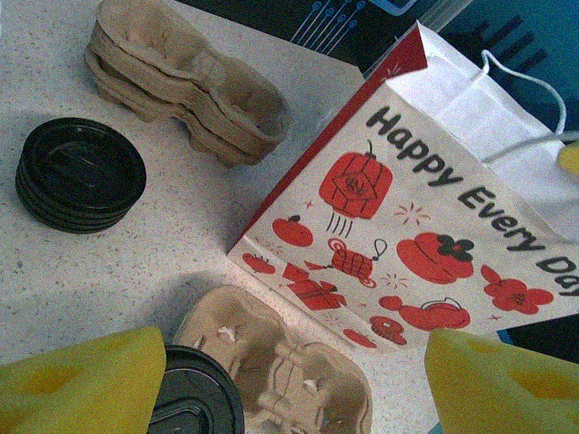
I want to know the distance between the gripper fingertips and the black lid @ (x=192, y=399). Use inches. 5.0 in
